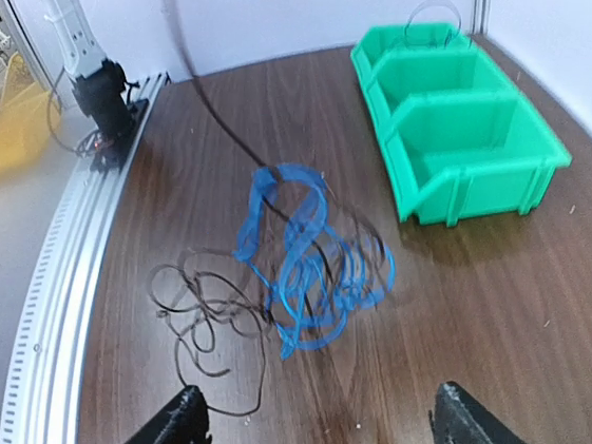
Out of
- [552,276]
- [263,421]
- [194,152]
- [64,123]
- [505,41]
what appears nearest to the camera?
[263,421]

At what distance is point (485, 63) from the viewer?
0.405 meters

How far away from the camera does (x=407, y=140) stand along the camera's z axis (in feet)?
1.311

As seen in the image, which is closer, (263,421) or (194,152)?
(263,421)

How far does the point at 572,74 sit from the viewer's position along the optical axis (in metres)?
0.432

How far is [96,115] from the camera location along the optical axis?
0.514 metres

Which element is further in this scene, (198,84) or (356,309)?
(198,84)

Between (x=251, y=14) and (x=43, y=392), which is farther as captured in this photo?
(x=251, y=14)

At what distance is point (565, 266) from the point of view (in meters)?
0.292

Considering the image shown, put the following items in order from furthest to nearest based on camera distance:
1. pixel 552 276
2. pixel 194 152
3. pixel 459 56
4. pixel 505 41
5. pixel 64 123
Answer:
pixel 64 123 → pixel 505 41 → pixel 194 152 → pixel 459 56 → pixel 552 276

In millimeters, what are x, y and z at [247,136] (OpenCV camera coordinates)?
(-71, -123, 507)

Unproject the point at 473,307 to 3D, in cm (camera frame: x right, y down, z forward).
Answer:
(16.0, 7.9, 29.2)

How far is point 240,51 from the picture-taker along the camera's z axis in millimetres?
701

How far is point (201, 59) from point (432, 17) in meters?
0.522

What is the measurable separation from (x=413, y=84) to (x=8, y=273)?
2.179ft

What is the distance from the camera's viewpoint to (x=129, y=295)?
36.7cm

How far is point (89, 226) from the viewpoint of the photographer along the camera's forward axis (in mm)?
450

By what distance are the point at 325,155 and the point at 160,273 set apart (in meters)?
0.248

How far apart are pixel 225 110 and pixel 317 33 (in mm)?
294

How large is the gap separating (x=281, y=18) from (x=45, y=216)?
1.898ft

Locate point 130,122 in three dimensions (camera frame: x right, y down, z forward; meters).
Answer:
(-0.295, -0.173, 0.572)

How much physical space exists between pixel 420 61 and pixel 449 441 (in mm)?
474

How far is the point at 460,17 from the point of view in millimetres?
669
